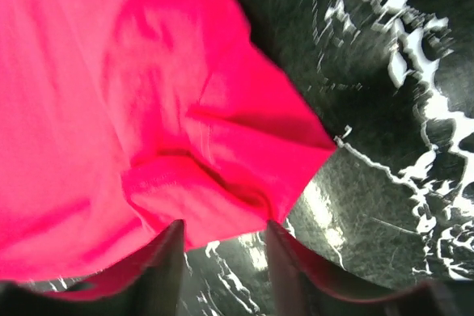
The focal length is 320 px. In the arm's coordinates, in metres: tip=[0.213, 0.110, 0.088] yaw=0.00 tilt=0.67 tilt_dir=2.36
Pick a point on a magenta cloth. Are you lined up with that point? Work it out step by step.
Magenta cloth: at (129, 111)
Where the gripper would land if it went straight down: (277, 180)
Offset right in the image ~ -0.111 m
Offset up in the image ~ 0.037 m
Image right, in the arm's axes = (cos(yaw), sin(yaw)) = (cos(0.00), sin(0.00)) = (1.000, 0.000)
Image up, in the arm's axes = (-sin(yaw), cos(yaw)) = (0.000, 1.000)
Move = offset right * image right + offset up * image up = -0.111 * (1.000, 0.000) + 0.037 * (0.000, 1.000) = (-0.111, 0.037) m
New position = tip + move = (0.213, 0.110) + (-0.111, 0.037) = (0.102, 0.147) m
Length of the move = sqrt((-0.111)**2 + 0.037**2) = 0.117 m
Lined up (within 0.02 m)? 0.117 >= 0.02, so no
